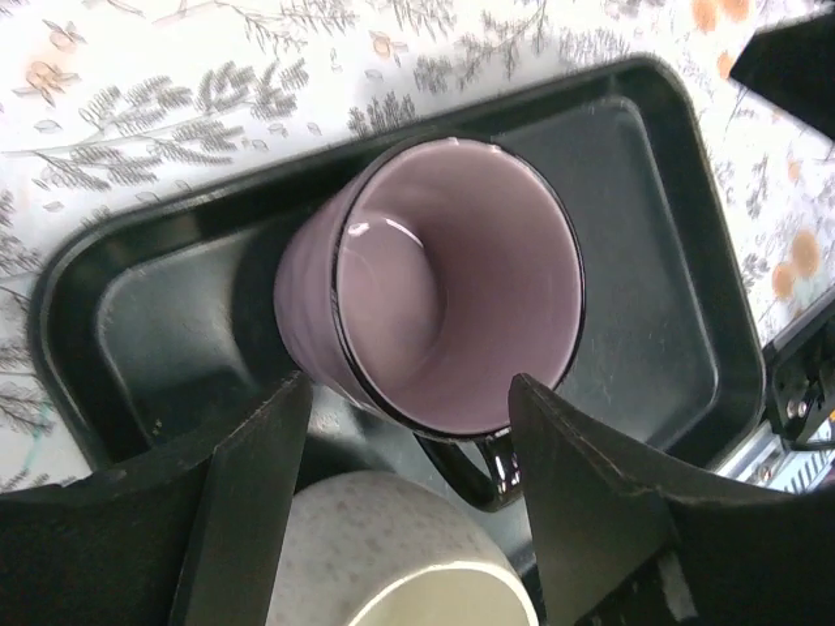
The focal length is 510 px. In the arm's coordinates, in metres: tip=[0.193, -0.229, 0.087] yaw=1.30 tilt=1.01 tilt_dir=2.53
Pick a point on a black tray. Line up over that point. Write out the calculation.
Black tray: pixel (154, 335)
Going straight down, the gripper lands at: (327, 371)
Error right in the picture ≈ -0.065 m
Error up in the picture ≈ 0.014 m
Picture right, in the arm's axes = (cos(yaw), sin(yaw)) = (cos(1.30), sin(1.30)) = (0.267, 0.964)
Picture up, in the arm's axes = (-sin(yaw), cos(yaw)) = (-0.964, 0.267)
Move = error right × picture right + error up × picture up = -0.065 × (0.267, 0.964) + 0.014 × (-0.964, 0.267) = (-0.031, -0.059) m
Target = tip + move = (0.193, -0.229) + (-0.031, -0.059) = (0.162, -0.288) m
Distance to move = √((-0.031)² + (-0.059)²) = 0.067 m
Lined up before the move (within 0.02 m)? 0.067 ≥ 0.02, so no
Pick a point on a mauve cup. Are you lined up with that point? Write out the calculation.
Mauve cup: pixel (431, 286)
Going straight down, the gripper lands at: (327, 371)
Error right in the picture ≈ 0.045 m
Error up in the picture ≈ 0.037 m
Picture right, in the arm's axes = (cos(yaw), sin(yaw)) = (cos(1.30), sin(1.30)) = (0.267, 0.964)
Picture up, in the arm's axes = (-sin(yaw), cos(yaw)) = (-0.964, 0.267)
Move = error right × picture right + error up × picture up = 0.045 × (0.267, 0.964) + 0.037 × (-0.964, 0.267) = (-0.024, 0.053) m
Target = tip + move = (0.193, -0.229) + (-0.024, 0.053) = (0.169, -0.176) m
Distance to move = √((-0.024)² + 0.053²) = 0.058 m
Lined up (within 0.02 m)? 0.058 ≥ 0.02, so no
